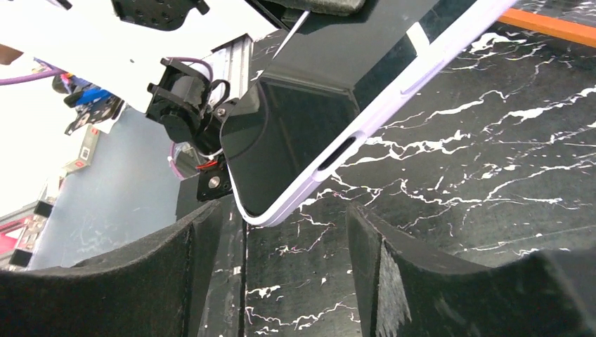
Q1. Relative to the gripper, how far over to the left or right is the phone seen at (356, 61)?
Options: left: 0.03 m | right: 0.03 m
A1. right: 0.03 m

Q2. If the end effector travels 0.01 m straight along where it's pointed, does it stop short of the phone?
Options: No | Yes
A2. Yes

